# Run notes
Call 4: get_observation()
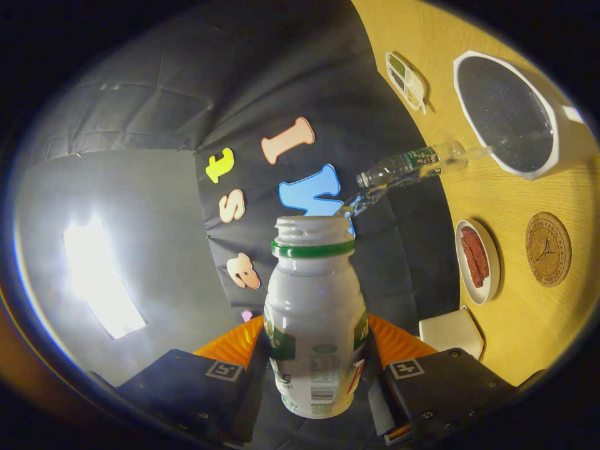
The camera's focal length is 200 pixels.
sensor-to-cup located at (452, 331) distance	30.0cm
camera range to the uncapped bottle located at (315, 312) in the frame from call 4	8.4cm
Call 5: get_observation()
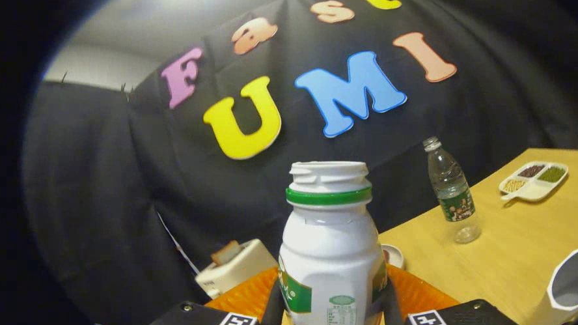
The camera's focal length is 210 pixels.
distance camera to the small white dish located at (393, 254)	31.4cm
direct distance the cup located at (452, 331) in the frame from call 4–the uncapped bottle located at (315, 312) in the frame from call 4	45.4cm
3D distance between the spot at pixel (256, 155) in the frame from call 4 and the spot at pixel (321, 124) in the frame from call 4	36.9cm
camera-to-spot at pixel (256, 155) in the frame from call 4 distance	94.9cm
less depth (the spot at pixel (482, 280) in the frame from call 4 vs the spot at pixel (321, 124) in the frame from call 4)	the spot at pixel (482, 280) in the frame from call 4
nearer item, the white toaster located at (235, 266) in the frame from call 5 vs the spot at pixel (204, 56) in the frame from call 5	the white toaster located at (235, 266) in the frame from call 5
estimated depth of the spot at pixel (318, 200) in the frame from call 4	80.2cm
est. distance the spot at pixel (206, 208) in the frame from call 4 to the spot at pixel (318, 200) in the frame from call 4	80.5cm
